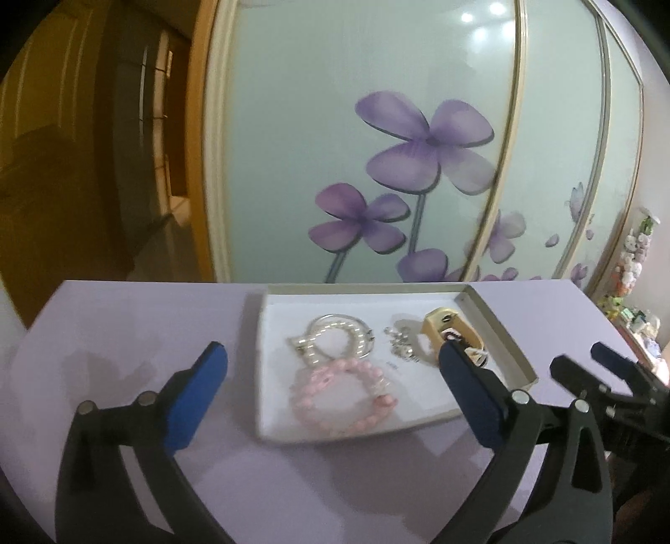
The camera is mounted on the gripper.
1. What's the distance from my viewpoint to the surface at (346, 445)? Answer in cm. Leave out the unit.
17.8
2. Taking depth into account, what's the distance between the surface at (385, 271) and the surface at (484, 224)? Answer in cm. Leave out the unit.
37.5
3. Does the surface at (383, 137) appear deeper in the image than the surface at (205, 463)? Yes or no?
yes
